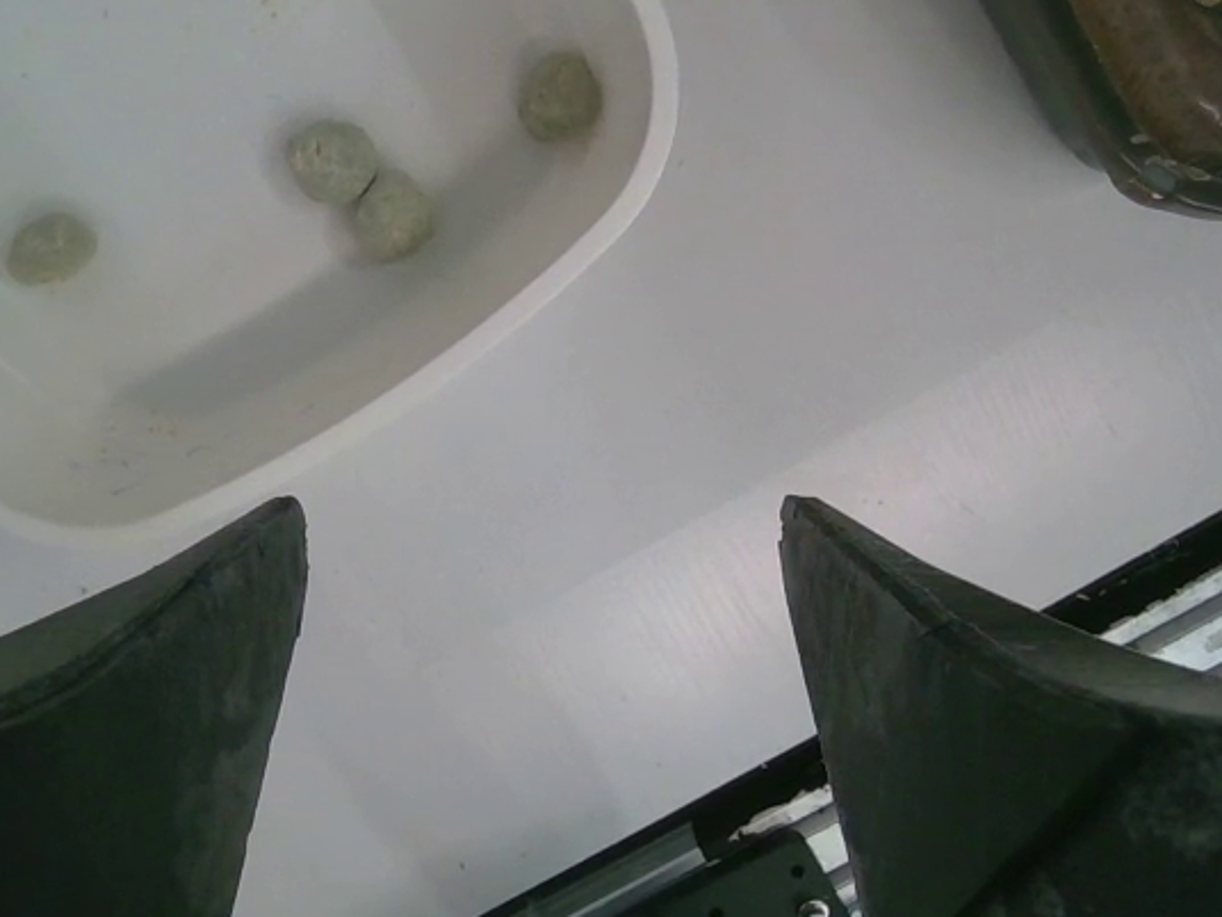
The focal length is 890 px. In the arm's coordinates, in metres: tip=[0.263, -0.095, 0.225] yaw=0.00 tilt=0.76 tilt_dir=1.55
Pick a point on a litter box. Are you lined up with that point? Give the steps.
Litter box: at (1095, 76)
Where the gripper would land, going straight down: (540, 392)
Error right in the picture ≈ 0.182 m
Error up in the picture ≈ 0.107 m
Picture right, in the arm's axes = (cos(yaw), sin(yaw)) = (cos(0.00), sin(0.00)) = (1.000, 0.000)
Picture up, in the arm's axes = (-sin(yaw), cos(yaw)) = (0.000, 1.000)
Move = error right × picture right + error up × picture up = 0.182 × (1.000, 0.000) + 0.107 × (0.000, 1.000) = (0.182, 0.107) m
Goal = tip + move = (0.263, -0.095) + (0.182, 0.107) = (0.445, 0.012) m
Distance to move = √(0.182² + 0.107²) = 0.211 m
Lined up (within 0.02 m)? 0.211 ≥ 0.02, so no
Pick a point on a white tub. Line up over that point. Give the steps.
White tub: at (639, 110)
Where the gripper would land, going straight down: (540, 392)
Error right in the picture ≈ 0.032 m
Error up in the picture ≈ 0.096 m
Picture right, in the arm's axes = (cos(yaw), sin(yaw)) = (cos(0.00), sin(0.00)) = (1.000, 0.000)
Picture up, in the arm's axes = (-sin(yaw), cos(yaw)) = (0.000, 1.000)
Move = error right × picture right + error up × picture up = 0.032 × (1.000, 0.000) + 0.096 × (0.000, 1.000) = (0.032, 0.096) m
Goal = tip + move = (0.263, -0.095) + (0.032, 0.096) = (0.295, 0.001) m
Distance to move = √(0.032² + 0.096²) = 0.101 m
Lined up already (within 0.02 m)? 0.101 ≥ 0.02, so no
